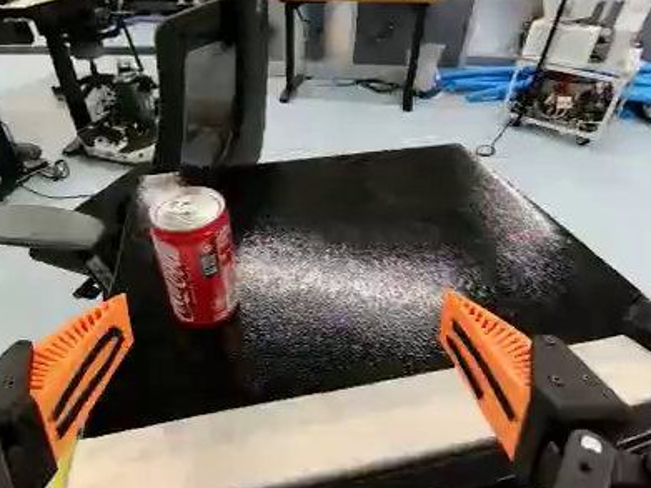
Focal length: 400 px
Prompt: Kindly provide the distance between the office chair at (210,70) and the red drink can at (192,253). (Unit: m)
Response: approximately 0.463 m

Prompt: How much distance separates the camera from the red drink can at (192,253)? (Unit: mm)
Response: approximately 283 mm

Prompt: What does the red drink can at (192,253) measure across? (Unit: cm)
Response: approximately 5.3 cm

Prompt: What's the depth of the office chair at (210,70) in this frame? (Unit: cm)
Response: approximately 65.7 cm

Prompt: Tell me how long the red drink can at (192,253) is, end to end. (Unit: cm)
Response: approximately 11.5 cm

